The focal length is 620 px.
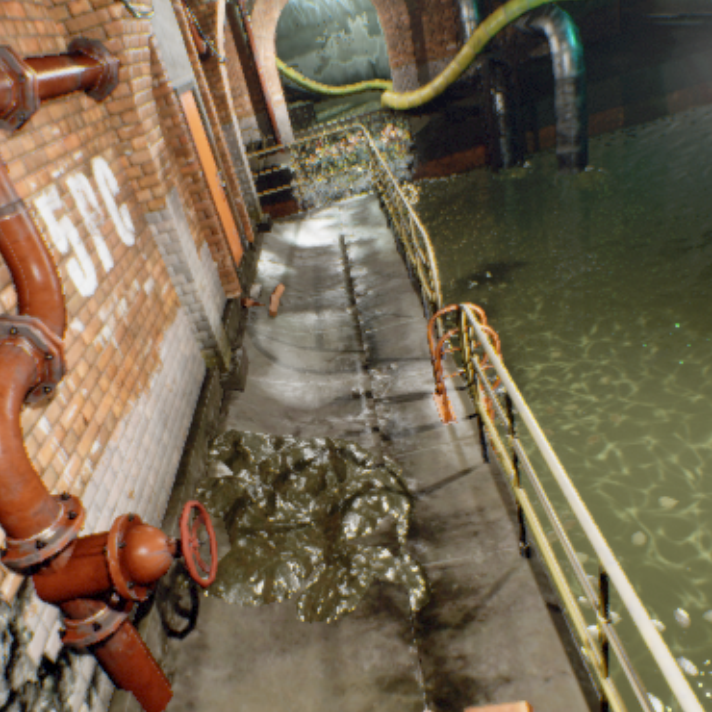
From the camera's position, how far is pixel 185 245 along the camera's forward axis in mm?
5365

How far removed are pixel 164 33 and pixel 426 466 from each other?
18.6ft

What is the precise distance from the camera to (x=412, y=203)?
18.0 metres

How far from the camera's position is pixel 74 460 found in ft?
9.77

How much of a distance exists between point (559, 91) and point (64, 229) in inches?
522

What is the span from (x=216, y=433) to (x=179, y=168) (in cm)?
313

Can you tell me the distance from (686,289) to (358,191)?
357 inches

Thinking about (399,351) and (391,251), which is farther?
(391,251)

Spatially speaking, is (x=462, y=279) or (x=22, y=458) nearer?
(x=22, y=458)

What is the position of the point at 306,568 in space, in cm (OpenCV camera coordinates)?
(-33, 139, 386)

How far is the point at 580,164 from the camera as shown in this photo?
49.0 ft

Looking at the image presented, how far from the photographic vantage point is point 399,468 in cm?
493

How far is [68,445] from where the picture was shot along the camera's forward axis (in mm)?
2963

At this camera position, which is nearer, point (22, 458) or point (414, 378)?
point (22, 458)

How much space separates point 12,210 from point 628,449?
1206 cm

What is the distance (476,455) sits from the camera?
488cm

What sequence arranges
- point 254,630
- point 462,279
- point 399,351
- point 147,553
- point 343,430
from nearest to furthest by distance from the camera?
point 147,553 < point 254,630 < point 343,430 < point 399,351 < point 462,279

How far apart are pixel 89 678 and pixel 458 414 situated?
365 centimetres

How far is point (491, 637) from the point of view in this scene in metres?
3.41

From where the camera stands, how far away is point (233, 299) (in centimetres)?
729

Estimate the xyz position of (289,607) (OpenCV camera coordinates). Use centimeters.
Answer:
(-42, 156, 364)

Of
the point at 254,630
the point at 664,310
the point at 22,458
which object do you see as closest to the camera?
the point at 22,458

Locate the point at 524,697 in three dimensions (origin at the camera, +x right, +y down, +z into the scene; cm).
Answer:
(86, 176, 306)
